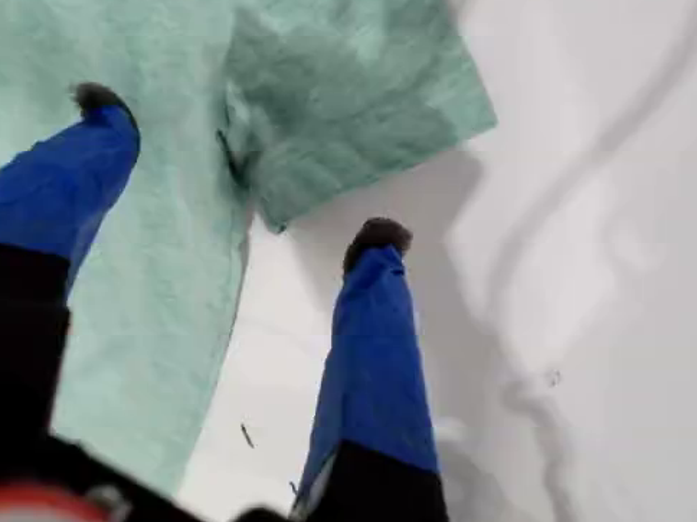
Depth to pixel (x=475, y=411), please.
A: 25.0 cm B: 99.3 cm C: 49.8 cm
A

Depth of pixel (x=542, y=511) from the viewer?
A: 25.3 cm B: 13.2 cm
A

How far away from the viewer does pixel (x=547, y=269) sit?
A: 22.4 cm B: 4.7 cm C: 10.3 cm D: 2.2 cm
A

What depth does the camera see pixel (x=585, y=6) at?
A: 19.8 cm B: 11.0 cm C: 6.1 cm
A

What's the depth to pixel (x=458, y=176)?
A: 15.4 cm B: 10.7 cm C: 22.4 cm D: 32.4 cm
C

Determine the distance from pixel (x=475, y=411) to pixel (x=458, y=176).
A: 12.6 cm B: 8.5 cm
B

Report the depth value at pixel (x=539, y=263).
A: 107.9 cm B: 22.4 cm C: 49.2 cm D: 10.2 cm
B

